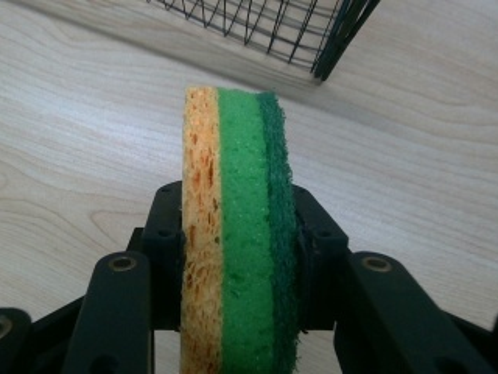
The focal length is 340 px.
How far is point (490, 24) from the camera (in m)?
0.186
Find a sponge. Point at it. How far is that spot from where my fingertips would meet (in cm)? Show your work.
Where the fingertips would meet: at (228, 206), depth ~ 11.2 cm
Sponge: at (240, 303), depth ~ 7.1 cm
Forward = object depth - fingertip depth = 7.1 - 11.2 = -4.1 cm
Right of the fingertips ~ -0.1 cm
Down from the fingertips ~ 1.8 cm
Distance = sqrt(forward**2 + right**2 + down**2) = sqrt((-4.1)**2 + (-0.1)**2 + 1.8**2) = 4.5 cm
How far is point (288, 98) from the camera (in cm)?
18.8
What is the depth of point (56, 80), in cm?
20.1
